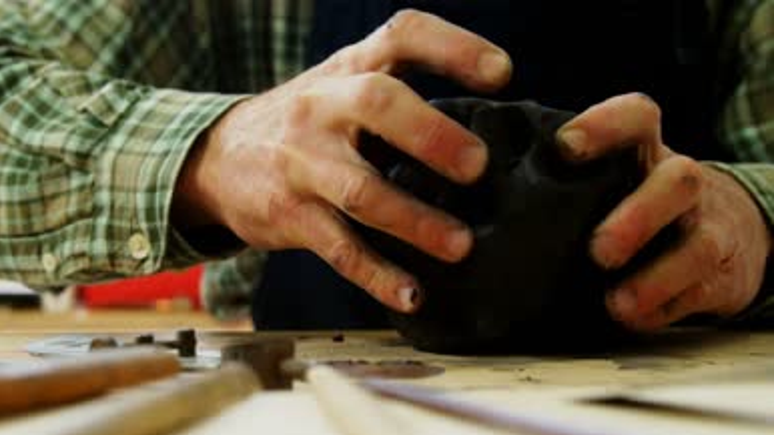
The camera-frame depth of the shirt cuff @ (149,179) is 33.1 inches.
